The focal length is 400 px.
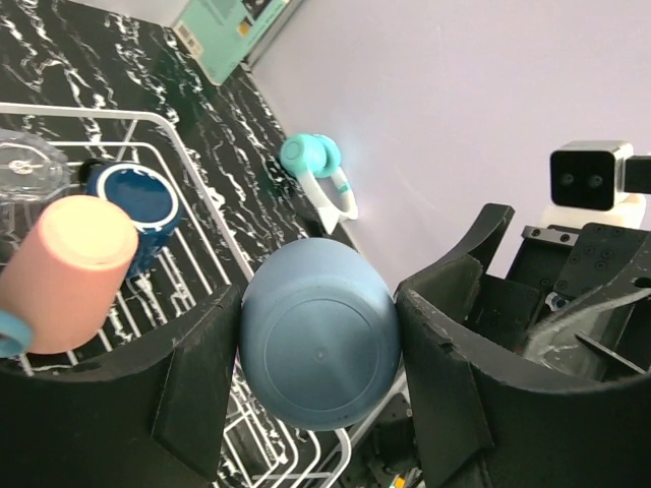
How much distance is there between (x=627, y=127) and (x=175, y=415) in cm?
73.0

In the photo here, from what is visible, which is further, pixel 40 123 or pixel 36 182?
pixel 40 123

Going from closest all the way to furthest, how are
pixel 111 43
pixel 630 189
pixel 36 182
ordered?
pixel 630 189 → pixel 36 182 → pixel 111 43

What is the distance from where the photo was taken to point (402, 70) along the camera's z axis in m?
0.736

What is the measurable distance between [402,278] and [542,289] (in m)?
0.583

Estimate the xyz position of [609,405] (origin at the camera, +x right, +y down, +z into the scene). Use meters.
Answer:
(0.032, 0.018, 0.045)

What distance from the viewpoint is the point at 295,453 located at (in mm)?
458

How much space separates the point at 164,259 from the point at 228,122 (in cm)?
32.5

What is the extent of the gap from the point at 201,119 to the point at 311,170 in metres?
0.202

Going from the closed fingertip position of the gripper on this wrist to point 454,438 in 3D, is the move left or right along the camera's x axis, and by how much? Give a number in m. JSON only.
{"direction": "right", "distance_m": 0.031}

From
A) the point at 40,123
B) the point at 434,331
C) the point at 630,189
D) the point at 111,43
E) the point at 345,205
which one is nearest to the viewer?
the point at 434,331

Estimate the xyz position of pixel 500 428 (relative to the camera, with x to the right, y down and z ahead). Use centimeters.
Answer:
(3.0, 3.1, 6.7)

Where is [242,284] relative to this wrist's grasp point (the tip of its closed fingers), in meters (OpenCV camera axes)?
(-0.112, 0.030, 0.389)

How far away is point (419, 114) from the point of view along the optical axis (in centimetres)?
74.0

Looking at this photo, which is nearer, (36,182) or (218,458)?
(218,458)

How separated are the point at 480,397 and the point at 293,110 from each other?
0.874 metres

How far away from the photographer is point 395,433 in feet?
1.731

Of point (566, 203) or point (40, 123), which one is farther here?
point (40, 123)

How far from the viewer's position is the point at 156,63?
0.638 metres

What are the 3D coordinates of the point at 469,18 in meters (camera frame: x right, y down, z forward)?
(0.240, -0.385, 0.660)

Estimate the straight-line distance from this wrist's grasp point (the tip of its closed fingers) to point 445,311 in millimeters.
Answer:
134

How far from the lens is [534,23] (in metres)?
0.616

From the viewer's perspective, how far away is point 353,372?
5.00 inches

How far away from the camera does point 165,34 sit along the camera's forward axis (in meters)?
0.695

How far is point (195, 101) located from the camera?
0.661 m

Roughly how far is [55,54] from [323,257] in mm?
570

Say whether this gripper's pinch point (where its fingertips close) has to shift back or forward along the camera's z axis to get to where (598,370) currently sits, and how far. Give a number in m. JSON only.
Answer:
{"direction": "forward", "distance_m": 0.042}
